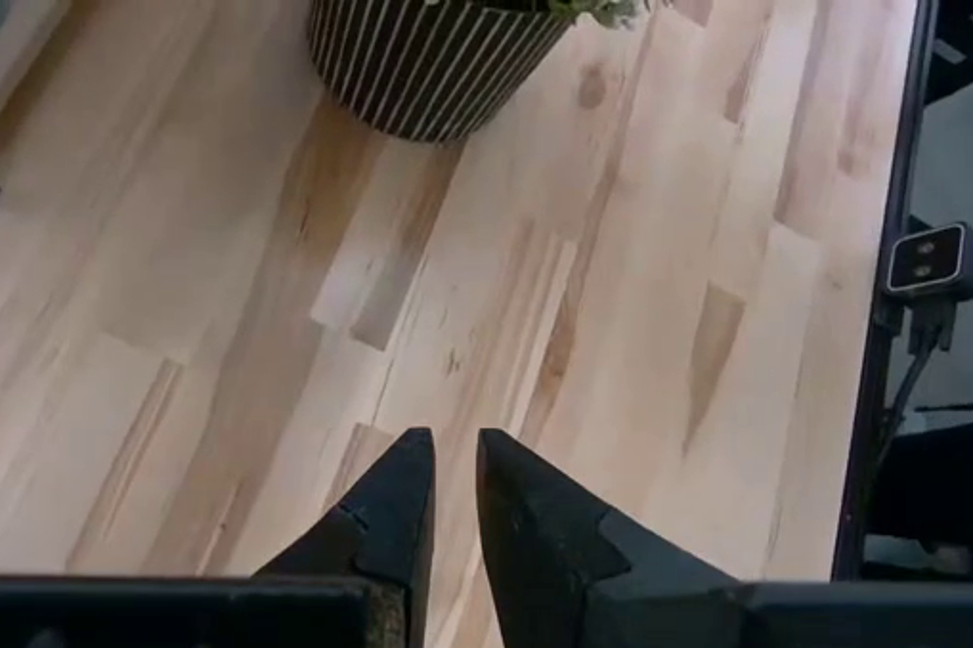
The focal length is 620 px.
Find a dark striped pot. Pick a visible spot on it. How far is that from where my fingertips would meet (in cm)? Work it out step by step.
Where the fingertips would meet: at (463, 457), depth ≈ 11.0 cm
Dark striped pot: at (425, 64), depth ≈ 29.3 cm
Ahead = object depth − fingertip depth = 29.3 − 11.0 = 18.3 cm
Right of the fingertips ≈ -0.1 cm
Down from the fingertips ≈ -15.5 cm
Straight-line distance = √(ahead² + right² + down²) = √(18.3² + (-0.1)² + (-15.5)²) = 24.0 cm
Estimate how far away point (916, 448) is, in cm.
42.8
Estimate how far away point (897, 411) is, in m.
0.424
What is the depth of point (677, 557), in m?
0.063
